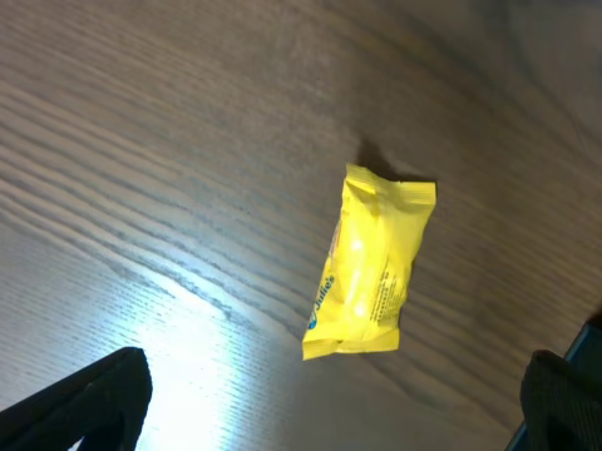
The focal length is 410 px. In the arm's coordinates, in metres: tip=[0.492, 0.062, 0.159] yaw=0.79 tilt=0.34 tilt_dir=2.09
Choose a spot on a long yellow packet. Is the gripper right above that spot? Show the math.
Long yellow packet: at (386, 207)
Where the gripper would land: (307, 245)
Error right in the image ≈ 0.044 m
Error up in the image ≈ 0.027 m
Image right, in the arm's axes = (cos(yaw), sin(yaw)) = (cos(0.79), sin(0.79)) = (0.704, 0.710)
Image up, in the arm's axes = (-sin(yaw), cos(yaw)) = (-0.710, 0.704)
Move = error right × image right + error up × image up = 0.044 × (0.704, 0.710) + 0.027 × (-0.710, 0.704) = (0.012, 0.050) m
Target = tip + move = (0.492, 0.062) + (0.012, 0.050) = (0.504, 0.112) m
Distance to move = √(0.012² + 0.050²) = 0.051 m
Lined up (within 0.02 m)? 0.051 ≥ 0.02, so no
